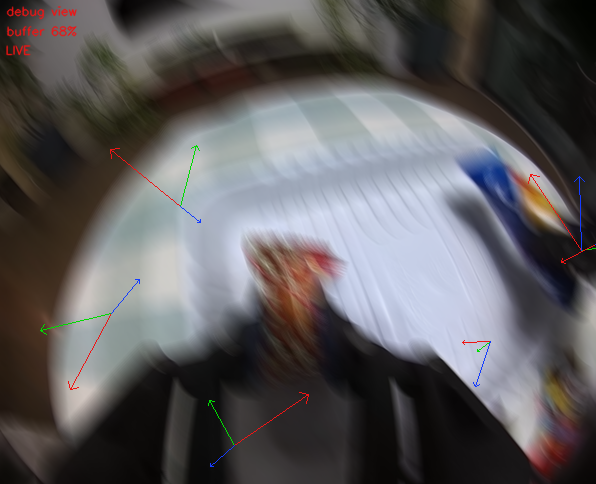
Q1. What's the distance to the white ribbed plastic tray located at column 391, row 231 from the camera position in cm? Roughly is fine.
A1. about 15 cm

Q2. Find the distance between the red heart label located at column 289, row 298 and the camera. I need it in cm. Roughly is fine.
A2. about 11 cm

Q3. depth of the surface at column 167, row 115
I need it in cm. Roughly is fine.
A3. about 122 cm

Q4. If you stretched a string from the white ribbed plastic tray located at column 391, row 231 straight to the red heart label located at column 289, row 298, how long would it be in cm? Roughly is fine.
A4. about 9 cm

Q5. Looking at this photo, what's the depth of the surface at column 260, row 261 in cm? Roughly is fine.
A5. about 11 cm

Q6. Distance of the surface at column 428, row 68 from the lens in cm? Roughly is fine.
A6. about 121 cm

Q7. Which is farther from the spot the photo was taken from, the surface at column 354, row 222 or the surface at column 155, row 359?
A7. the surface at column 354, row 222

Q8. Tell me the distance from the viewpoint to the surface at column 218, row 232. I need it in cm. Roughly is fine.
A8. about 15 cm

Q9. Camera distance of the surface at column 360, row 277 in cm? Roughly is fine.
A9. about 14 cm

